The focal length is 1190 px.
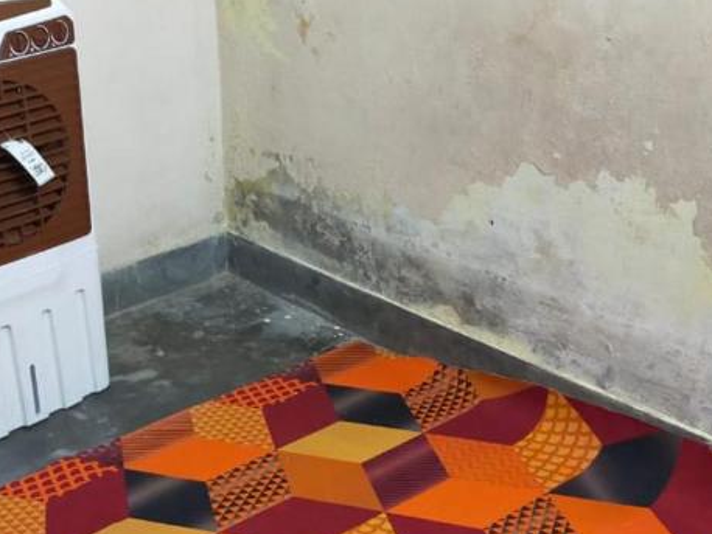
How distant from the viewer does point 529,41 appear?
7.96 feet

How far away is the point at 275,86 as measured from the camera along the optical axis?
3.03 m

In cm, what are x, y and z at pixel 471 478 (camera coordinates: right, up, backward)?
(22, -42, -234)

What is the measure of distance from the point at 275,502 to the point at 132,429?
1.48 feet

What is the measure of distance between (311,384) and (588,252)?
693 millimetres

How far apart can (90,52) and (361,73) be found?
67cm

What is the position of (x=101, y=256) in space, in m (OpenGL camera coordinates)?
(-0.66, 0.03, -3.07)

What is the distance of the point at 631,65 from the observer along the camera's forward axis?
2275mm

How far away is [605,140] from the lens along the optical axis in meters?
2.36

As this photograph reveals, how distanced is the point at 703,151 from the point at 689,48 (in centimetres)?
18

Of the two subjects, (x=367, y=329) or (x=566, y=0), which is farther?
(x=367, y=329)

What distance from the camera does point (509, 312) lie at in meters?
2.65

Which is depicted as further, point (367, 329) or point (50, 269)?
point (367, 329)

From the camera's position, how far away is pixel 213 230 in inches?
130

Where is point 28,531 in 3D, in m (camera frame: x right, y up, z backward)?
(-0.61, -0.50, -2.17)

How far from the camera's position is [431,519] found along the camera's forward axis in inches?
87.3

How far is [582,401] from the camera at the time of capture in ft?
8.36

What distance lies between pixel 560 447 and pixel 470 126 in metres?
0.71

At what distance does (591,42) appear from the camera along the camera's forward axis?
2.32m

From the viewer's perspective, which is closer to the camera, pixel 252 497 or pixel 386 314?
pixel 252 497

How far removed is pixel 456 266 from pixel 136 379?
0.79 meters
